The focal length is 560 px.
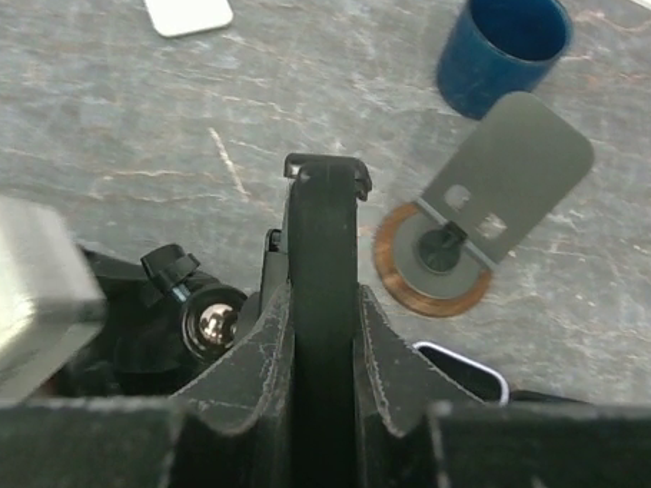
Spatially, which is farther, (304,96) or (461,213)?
(304,96)

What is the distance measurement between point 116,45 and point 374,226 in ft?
0.85

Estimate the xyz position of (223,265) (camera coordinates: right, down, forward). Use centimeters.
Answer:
(-7.2, 1.5, 40.0)

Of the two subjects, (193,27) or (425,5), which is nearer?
(193,27)

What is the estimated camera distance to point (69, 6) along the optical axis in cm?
46.1

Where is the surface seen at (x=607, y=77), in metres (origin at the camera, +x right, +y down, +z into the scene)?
(0.274, -0.161, 0.529)

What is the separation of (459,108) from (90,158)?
302mm

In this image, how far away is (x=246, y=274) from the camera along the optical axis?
401 millimetres

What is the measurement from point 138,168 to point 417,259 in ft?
0.72

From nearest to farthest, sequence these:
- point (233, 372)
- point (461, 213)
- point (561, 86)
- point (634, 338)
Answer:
point (233, 372) < point (461, 213) < point (634, 338) < point (561, 86)

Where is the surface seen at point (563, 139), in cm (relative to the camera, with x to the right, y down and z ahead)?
(13.8, -6.1, 32.0)

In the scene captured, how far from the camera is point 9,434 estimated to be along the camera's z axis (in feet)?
0.11

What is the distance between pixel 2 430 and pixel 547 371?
425mm

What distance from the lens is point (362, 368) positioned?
92mm

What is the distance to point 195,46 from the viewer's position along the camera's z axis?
1.529ft

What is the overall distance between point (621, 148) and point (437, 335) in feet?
0.85

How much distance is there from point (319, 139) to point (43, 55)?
23.0cm

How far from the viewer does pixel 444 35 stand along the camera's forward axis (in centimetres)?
51.5

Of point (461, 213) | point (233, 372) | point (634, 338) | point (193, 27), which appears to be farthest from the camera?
point (193, 27)

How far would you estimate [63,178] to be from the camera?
40.6 centimetres

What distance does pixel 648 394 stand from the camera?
41.5 cm

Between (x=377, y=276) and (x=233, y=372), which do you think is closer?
(x=233, y=372)

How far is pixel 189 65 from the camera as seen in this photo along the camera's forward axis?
1.505ft
